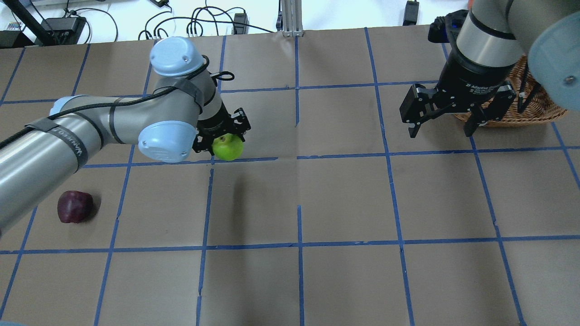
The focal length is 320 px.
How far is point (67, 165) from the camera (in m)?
0.432
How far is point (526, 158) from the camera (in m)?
0.843
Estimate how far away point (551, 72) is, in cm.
24.2
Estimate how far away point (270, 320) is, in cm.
71.9
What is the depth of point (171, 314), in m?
0.738
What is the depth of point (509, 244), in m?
0.760
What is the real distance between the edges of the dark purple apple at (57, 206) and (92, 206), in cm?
7.6
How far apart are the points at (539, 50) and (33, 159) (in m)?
0.535
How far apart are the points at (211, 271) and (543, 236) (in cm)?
80.8
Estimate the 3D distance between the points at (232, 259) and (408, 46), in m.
0.848
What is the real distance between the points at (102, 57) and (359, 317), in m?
1.135
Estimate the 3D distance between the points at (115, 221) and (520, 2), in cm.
91.6
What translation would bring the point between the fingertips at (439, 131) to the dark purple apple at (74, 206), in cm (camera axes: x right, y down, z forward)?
-79.3, 16.2, 25.4
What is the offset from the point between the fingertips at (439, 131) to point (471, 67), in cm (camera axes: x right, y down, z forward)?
-3.4, -6.2, -15.5
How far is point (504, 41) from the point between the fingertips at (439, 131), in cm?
21.4
